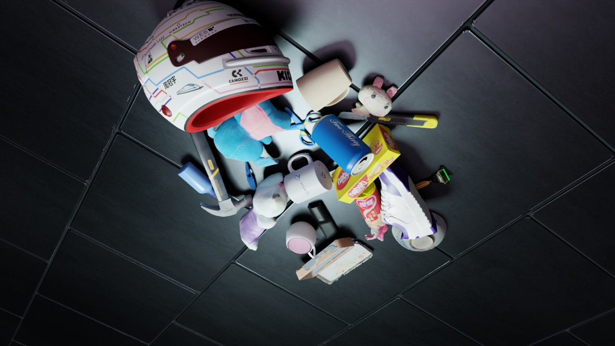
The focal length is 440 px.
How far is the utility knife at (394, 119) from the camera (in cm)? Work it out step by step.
Edges: (337, 116), (438, 122)
Real span parallel to the image plane ≈ 23.7 cm
Span in pixels = √((438 − 337)² + (122 − 116)²) = 101 px
Distance from the camera = focal length × real span / span in pixels = 440 × 23.7 / 101 = 103.2 cm
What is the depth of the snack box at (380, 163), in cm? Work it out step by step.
Edges: (336, 192), (392, 135)
Real span parallel to the image plane ≈ 19.6 cm
Span in pixels = √((392 − 336)² + (192 − 135)²) = 80 px
Distance from the camera = focal length × real span / span in pixels = 440 × 19.6 / 80 = 107.8 cm
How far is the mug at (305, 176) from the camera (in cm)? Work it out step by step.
Edges: (284, 186), (326, 167)
Real span parallel to the image plane ≈ 12.2 cm
Span in pixels = √((326 − 284)² + (186 − 167)²) = 46 px
Distance from the camera = focal length × real span / span in pixels = 440 × 12.2 / 46 = 116.7 cm
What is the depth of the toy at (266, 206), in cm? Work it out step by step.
Edges: (283, 174), (246, 246)
Real span parallel to the image plane ≈ 21.9 cm
Span in pixels = √((283 − 246)² + (246 − 174)²) = 81 px
Distance from the camera = focal length × real span / span in pixels = 440 × 21.9 / 81 = 119.0 cm
